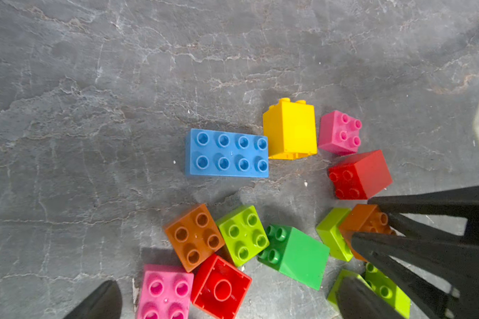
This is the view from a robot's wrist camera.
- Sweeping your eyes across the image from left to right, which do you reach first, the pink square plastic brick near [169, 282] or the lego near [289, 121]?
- the pink square plastic brick
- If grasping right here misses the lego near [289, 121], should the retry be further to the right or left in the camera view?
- right
